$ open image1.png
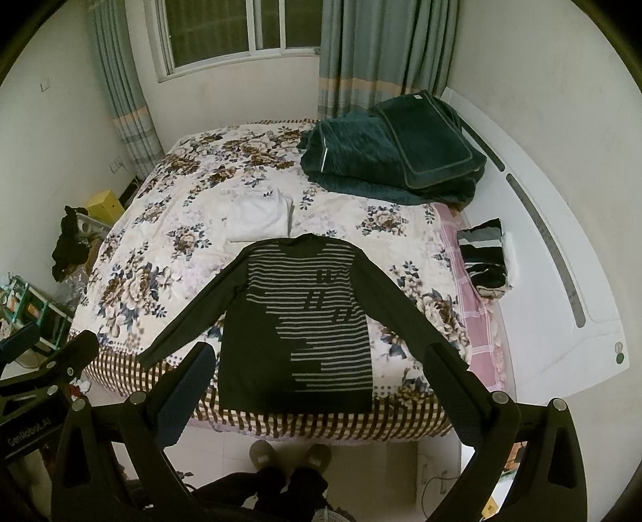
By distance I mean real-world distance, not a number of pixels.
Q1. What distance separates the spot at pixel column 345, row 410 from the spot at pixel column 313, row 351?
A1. Roughly 20.0cm.

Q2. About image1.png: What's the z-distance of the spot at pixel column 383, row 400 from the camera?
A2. Roughly 64.2cm.

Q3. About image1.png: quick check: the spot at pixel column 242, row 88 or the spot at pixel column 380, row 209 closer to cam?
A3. The spot at pixel column 380, row 209.

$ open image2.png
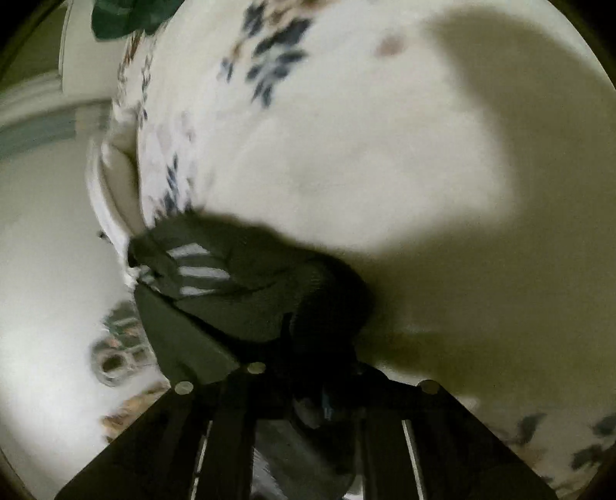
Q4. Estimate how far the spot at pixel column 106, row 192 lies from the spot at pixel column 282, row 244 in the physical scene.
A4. Roughly 39.2cm.

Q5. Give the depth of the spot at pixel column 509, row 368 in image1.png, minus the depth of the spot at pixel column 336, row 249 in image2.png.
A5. 60.6cm.

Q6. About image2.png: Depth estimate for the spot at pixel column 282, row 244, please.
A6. Roughly 12.2cm.

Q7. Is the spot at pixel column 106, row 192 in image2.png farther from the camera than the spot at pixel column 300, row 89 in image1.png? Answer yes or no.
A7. No.

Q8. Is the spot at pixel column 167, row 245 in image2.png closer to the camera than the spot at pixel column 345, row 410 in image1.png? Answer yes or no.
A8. Yes.

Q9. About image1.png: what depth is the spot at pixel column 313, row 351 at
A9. Roughly 71.5cm.

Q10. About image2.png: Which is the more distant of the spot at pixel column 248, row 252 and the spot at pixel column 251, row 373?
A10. The spot at pixel column 248, row 252.

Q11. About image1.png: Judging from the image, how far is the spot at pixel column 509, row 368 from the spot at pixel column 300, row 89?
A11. Roughly 213.2cm.

